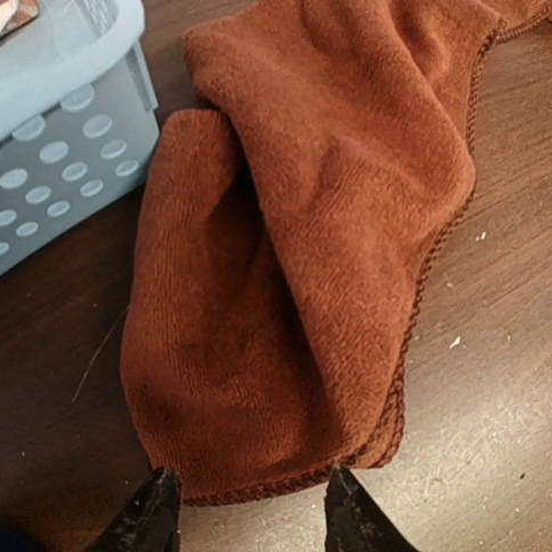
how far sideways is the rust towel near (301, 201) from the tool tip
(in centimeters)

right: 1.5 centimetres

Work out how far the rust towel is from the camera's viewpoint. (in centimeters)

11.0 centimetres

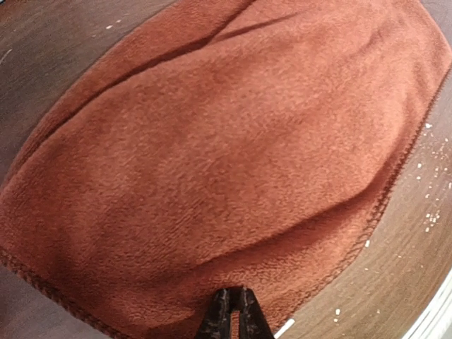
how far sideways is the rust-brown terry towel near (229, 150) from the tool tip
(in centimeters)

left: 0.2 centimetres

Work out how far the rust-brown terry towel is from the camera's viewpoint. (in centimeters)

9.7 centimetres

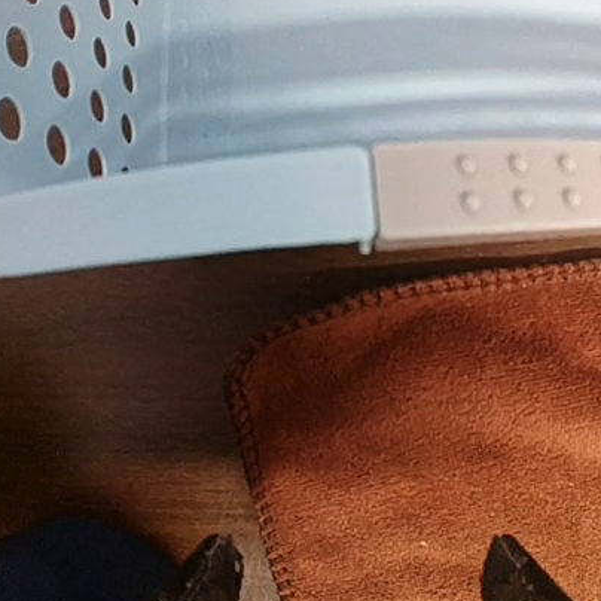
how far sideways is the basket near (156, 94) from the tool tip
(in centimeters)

left: 6.1 centimetres

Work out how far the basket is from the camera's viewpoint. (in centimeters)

13.5 centimetres

